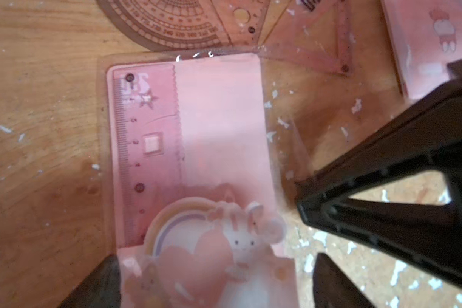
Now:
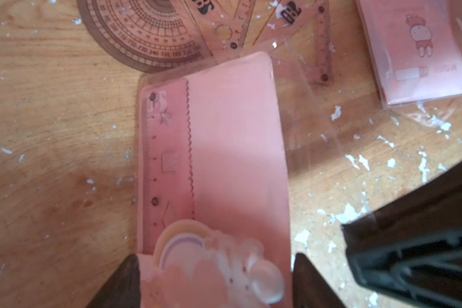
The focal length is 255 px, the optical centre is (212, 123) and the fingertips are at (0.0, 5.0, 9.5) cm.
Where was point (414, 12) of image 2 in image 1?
[438, 5]
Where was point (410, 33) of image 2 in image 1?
[433, 27]
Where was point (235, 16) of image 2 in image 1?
[254, 0]
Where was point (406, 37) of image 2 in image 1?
[429, 31]
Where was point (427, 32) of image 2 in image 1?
[451, 26]
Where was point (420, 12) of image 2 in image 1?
[443, 5]
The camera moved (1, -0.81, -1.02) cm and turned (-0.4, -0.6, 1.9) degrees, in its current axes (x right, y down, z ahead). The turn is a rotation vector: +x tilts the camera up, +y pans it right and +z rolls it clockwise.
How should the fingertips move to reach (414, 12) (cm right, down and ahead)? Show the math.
Match in image 1: (438, 5)
Lens distortion: small
With the camera's turn undone = (438, 5) rotated by (0.4, 0.6, -1.9) degrees = (439, -6)
Disparity in x = 439 − 414 = 25 px
Pixels from centre = 439 − 212 = 227 px
Depth = (focal length × move right − pixels from centre × move ahead) ÷ disparity = (255 × 1 − 227 × (-1.02)) ÷ 25 = (255 − (-231.54)) ÷ 25 = 486.54 ÷ 25 = 19.5 cm
Right of the camera ≈ 15.5 cm
Down from the camera ≈ -8.0 cm
From the fingertips = (right, down, depth) − fingertips = (15.5, -8.0, 19.5) − (0.0, 5.0, 9.5) = (15.5, -13.0, 10.0) cm
Between the fingers? no
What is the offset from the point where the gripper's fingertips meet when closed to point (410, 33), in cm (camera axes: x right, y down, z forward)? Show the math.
Match in image 1: (433, 27)
Lens distortion: small
With the camera's turn undone = (433, 27) rotated by (0.4, 0.6, -1.9) degrees = (435, 17)
Disparity in x = 435 − 410 = 25 px
Pixels from centre = 435 − 212 = 223 px
Depth = (focal length × move right − pixels from centre × move ahead) ÷ disparity = (255 × 1 − 223 × (-1.02)) ÷ 25 = (255 − (-227.46)) ÷ 25 = 482.46 ÷ 25 = 19.3 cm
Right of the camera ≈ 15.0 cm
Down from the camera ≈ -6.4 cm
From the fingertips = (right, down, depth) − fingertips = (15.0, -6.4, 19.3) − (0.0, 5.0, 9.5) = (15.0, -11.4, 9.8) cm
Between the fingers? no
